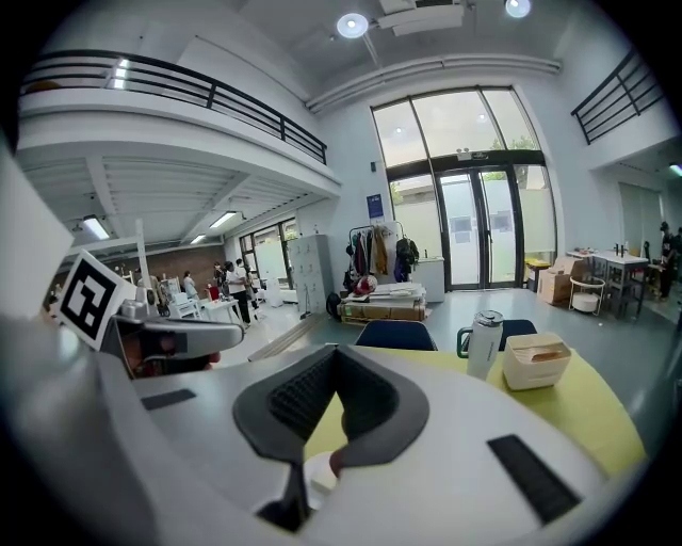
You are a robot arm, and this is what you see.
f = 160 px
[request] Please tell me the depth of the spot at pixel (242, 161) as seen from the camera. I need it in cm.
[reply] approximately 149.0 cm
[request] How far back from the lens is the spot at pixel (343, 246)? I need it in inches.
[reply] approximately 142.0 in
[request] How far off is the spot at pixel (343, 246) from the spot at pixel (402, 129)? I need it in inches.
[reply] approximately 117.4 in
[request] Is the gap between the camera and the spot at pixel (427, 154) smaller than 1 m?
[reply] no
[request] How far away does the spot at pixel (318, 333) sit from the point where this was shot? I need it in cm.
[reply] approximately 249.6 cm
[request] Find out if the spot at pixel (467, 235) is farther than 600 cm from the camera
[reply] no
